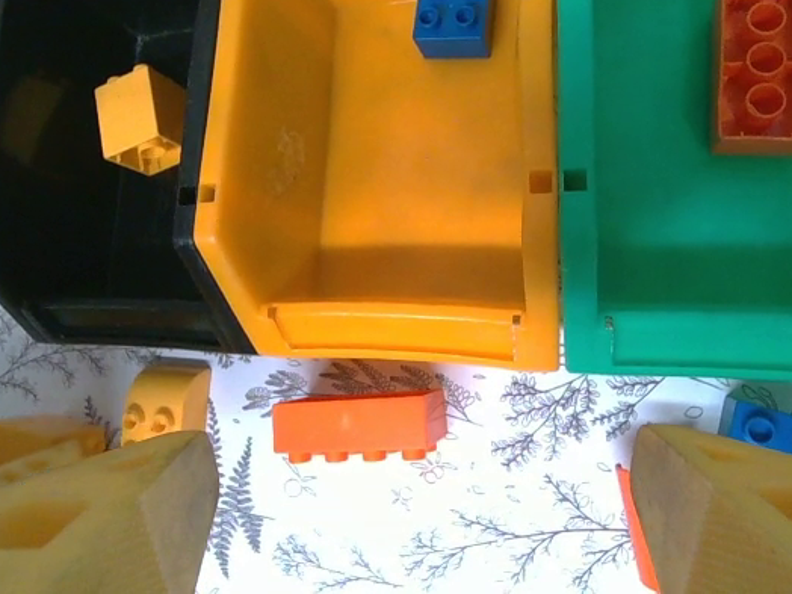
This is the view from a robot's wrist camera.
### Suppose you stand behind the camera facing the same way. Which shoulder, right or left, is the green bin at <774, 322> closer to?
Right

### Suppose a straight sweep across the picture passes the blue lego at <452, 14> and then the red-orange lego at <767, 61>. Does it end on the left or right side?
Right

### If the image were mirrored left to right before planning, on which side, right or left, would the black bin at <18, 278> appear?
Right

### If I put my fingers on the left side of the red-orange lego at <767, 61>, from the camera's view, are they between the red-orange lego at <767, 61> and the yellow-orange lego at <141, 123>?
Yes

